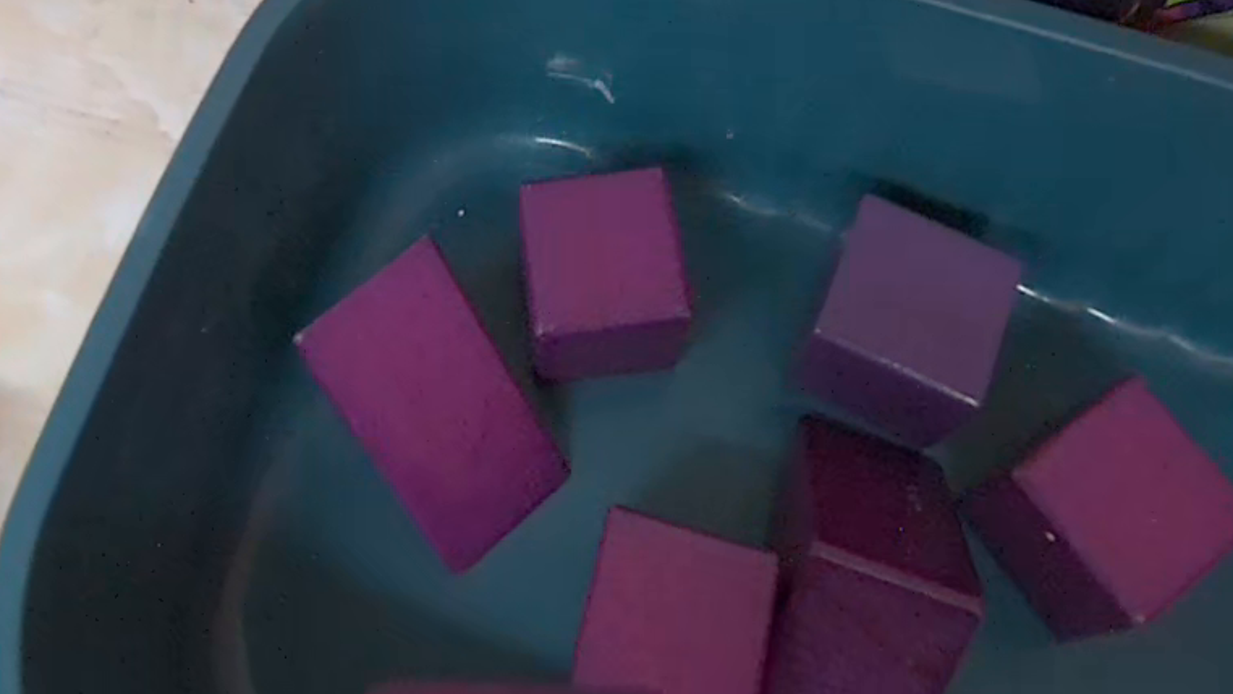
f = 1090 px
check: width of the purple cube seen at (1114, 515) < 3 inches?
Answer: yep
